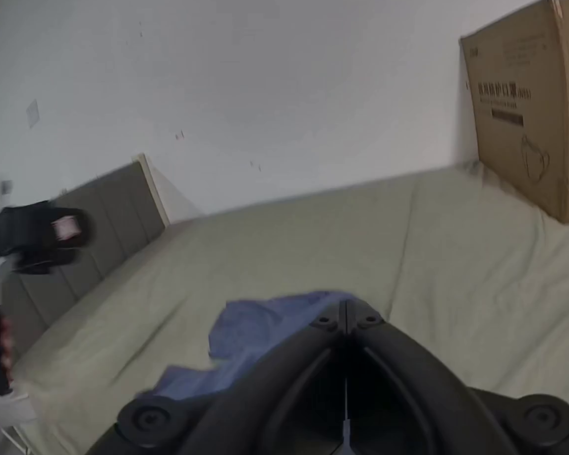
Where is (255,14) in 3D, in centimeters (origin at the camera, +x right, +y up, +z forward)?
(-15.7, 82.5, 90.2)

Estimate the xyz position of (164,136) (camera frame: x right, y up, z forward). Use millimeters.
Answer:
(-592, 414, 1249)

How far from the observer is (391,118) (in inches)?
37.79

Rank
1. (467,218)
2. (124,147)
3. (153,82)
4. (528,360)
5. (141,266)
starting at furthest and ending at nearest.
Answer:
1. (124,147)
2. (153,82)
3. (141,266)
4. (467,218)
5. (528,360)

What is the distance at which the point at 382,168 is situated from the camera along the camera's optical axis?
3.463ft

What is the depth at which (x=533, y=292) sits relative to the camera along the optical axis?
327 millimetres

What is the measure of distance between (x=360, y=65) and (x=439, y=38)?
33.1cm

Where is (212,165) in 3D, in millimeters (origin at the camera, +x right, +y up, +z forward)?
(-335, 270, 1248)

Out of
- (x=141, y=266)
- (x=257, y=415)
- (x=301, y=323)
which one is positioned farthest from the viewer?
(x=141, y=266)

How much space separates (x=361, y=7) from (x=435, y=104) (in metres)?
0.478

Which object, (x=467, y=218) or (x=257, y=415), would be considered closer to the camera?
(x=257, y=415)

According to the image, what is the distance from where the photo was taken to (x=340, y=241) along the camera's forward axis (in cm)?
71.1

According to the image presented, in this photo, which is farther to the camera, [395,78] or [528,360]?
[395,78]

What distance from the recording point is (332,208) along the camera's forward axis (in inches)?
36.63

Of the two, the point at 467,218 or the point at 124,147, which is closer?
the point at 467,218

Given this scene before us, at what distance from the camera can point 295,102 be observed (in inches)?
40.52

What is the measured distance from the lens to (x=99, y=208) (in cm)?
103.8

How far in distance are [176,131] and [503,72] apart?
51.70 inches

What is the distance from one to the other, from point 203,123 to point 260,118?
10.75 inches

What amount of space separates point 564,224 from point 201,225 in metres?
1.280

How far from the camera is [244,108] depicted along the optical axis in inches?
42.98

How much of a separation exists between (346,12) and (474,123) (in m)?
0.671

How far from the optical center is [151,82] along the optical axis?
114.6cm
